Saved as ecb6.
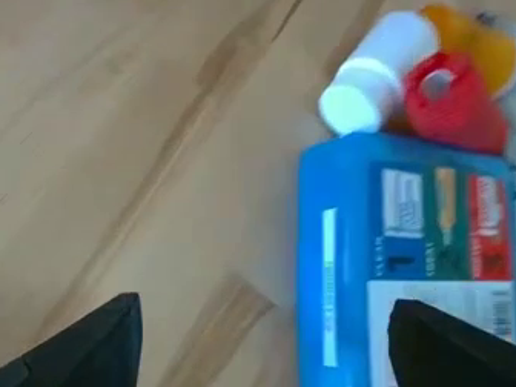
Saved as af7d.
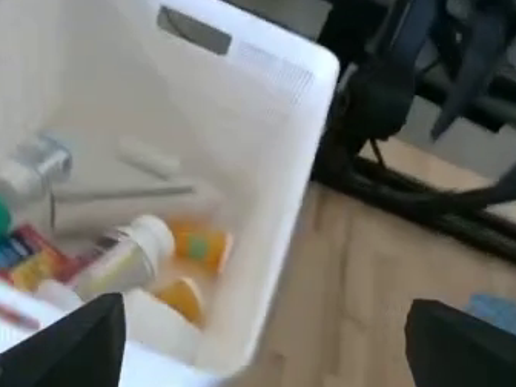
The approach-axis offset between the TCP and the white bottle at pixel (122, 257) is 306 mm.
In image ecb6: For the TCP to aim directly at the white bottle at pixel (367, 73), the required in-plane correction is 64 mm to the right and 44 mm up.
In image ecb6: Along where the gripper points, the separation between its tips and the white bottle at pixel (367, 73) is 168 mm.
